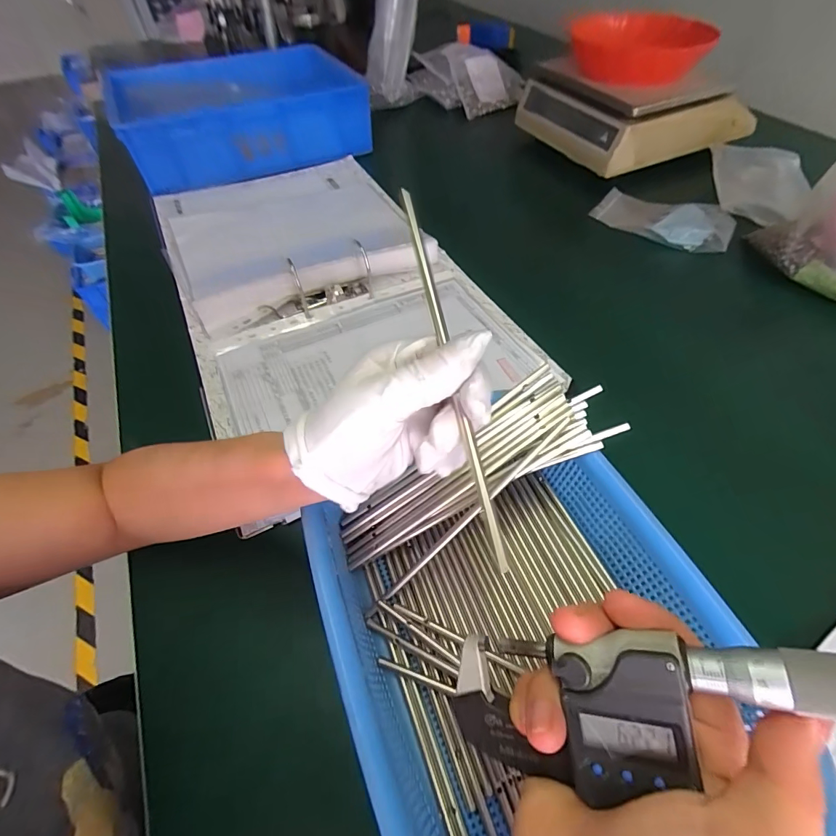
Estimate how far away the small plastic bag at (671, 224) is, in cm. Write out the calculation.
Edge pixels: (591, 210), (732, 235)
Physical span ~ 20.9 cm
Span in pixels = sqrt((732 - 591)**2 + (235 - 210)**2) = 143 px
Focal length ~ 420 px
Depth = focal length * physical span / span in pixels = 420 * 20.9 / 143 = 61.4 cm
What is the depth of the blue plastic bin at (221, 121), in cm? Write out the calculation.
Edge pixels: (115, 136), (369, 100)
Physical span ~ 45.3 cm
Span in pixels = sqrt((369 - 115)**2 + (136 - 100)**2) = 257 px
Depth = focal length * physical span / span in pixels = 420 * 45.3 / 257 = 74.0 cm
